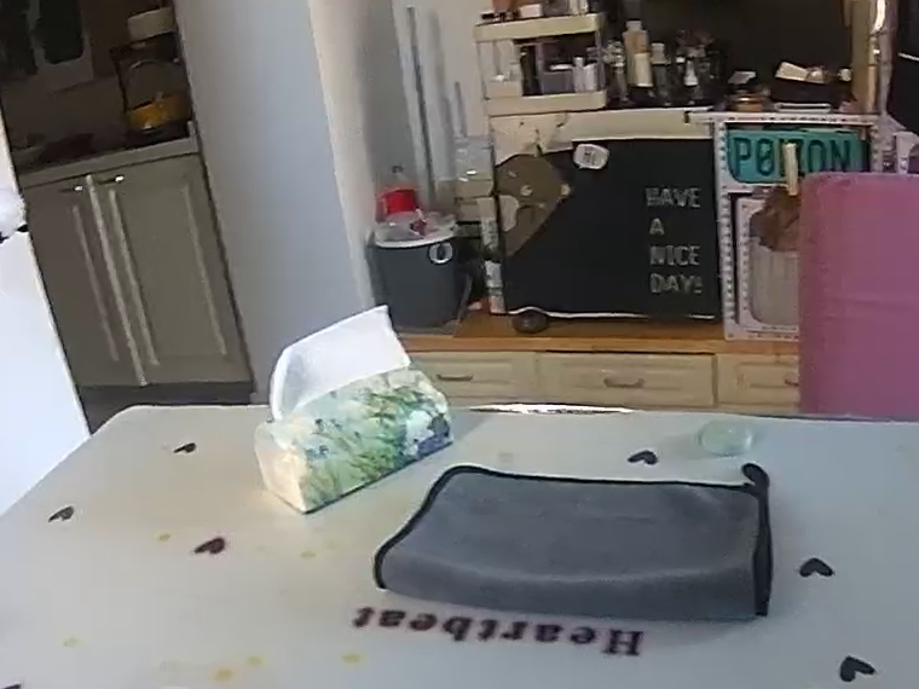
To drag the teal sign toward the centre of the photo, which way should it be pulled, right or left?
left
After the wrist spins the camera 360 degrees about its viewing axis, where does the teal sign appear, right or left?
right
